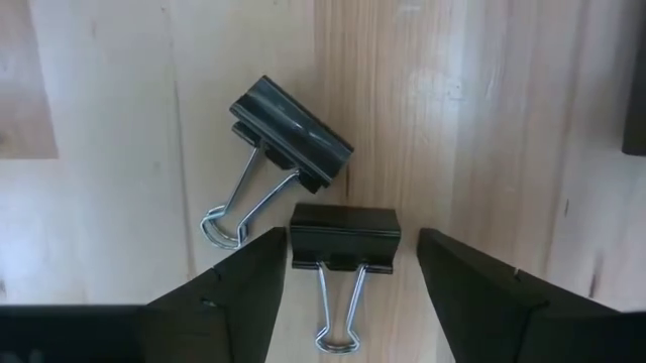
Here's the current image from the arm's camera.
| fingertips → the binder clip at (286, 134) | 4.3 cm |
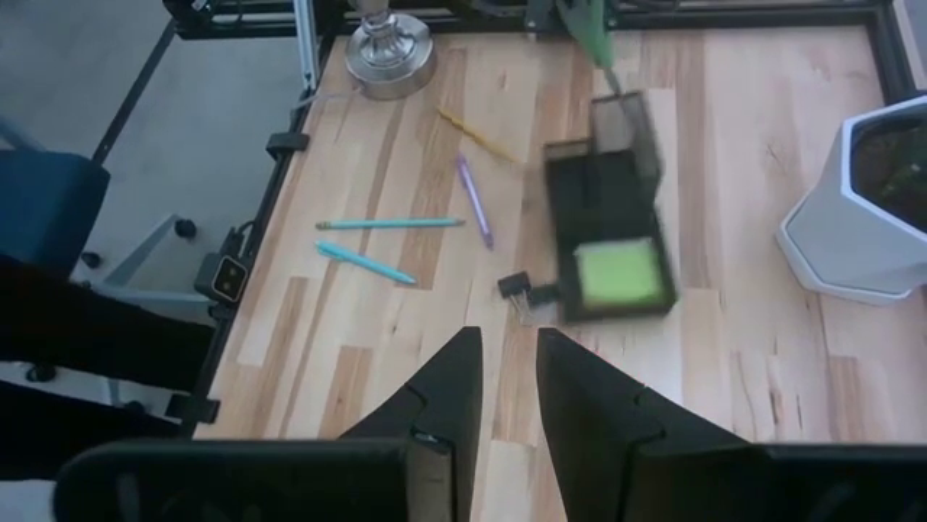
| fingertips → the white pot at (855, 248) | 42.1 cm |
